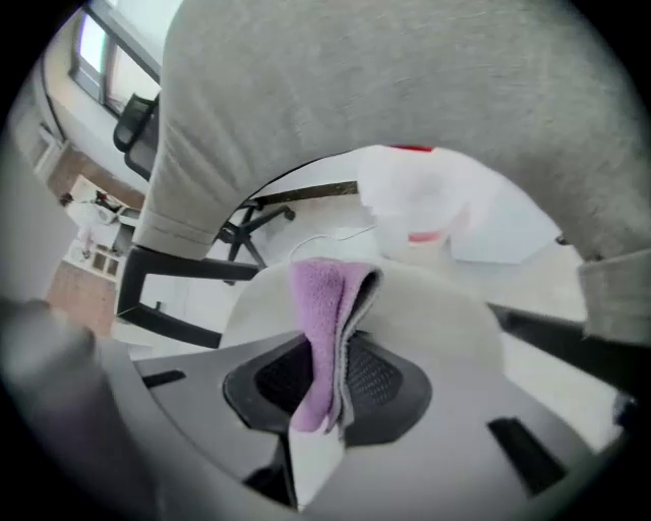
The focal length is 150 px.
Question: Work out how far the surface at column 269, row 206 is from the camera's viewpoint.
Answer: About 1.138 meters.

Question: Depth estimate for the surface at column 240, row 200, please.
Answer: About 0.203 meters.

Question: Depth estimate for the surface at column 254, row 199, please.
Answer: About 1.106 meters.

